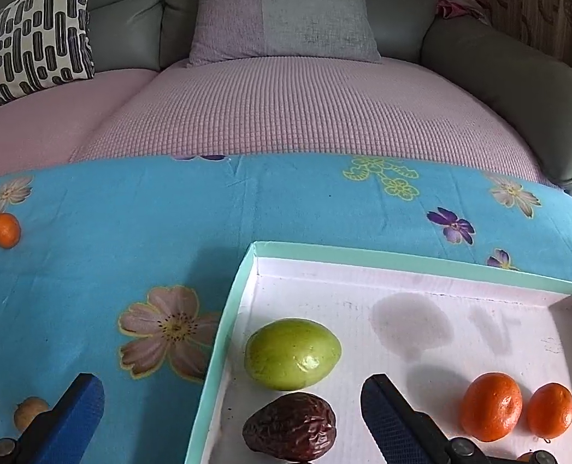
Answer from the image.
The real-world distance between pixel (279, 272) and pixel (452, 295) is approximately 13 centimetres.
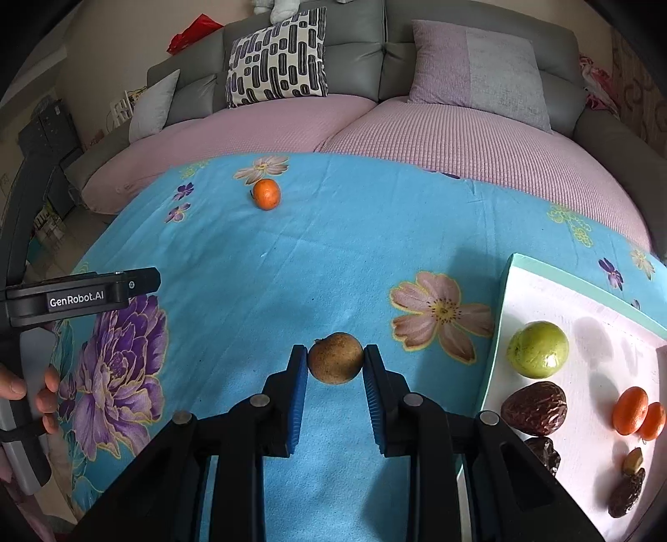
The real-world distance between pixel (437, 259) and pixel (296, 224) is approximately 14 centimetres.
